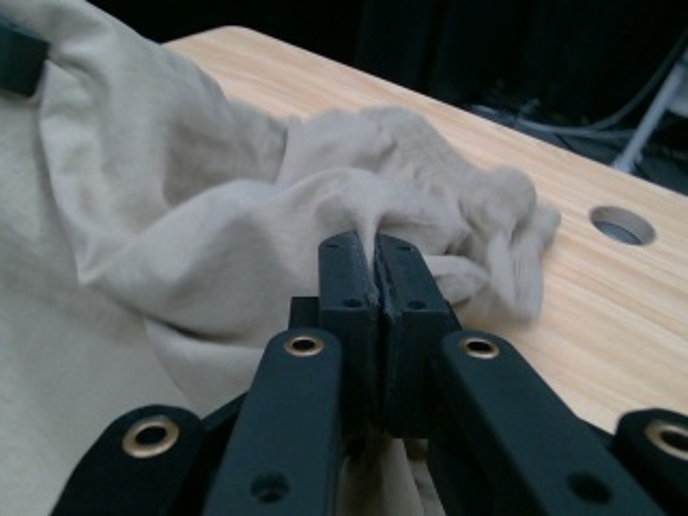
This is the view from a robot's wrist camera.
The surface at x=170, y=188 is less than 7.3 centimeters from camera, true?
nope
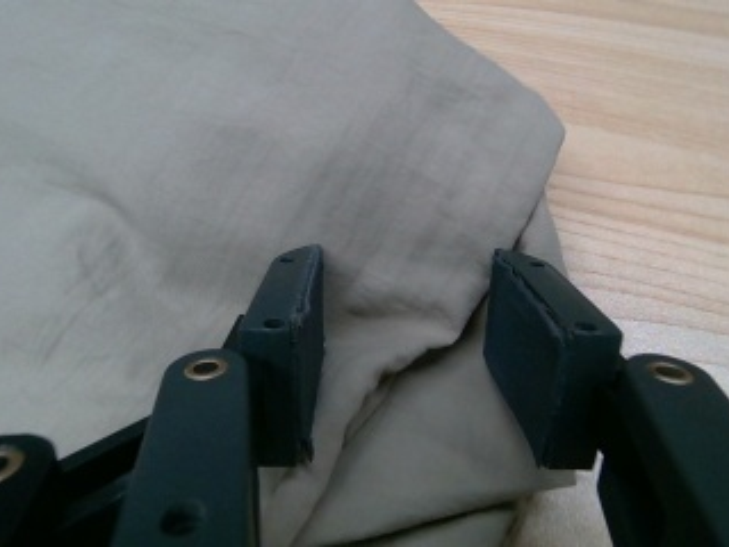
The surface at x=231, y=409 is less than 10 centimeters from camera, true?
yep
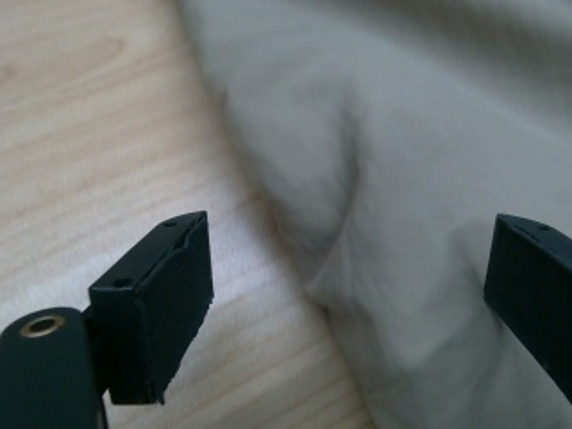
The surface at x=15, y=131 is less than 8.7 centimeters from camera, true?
nope
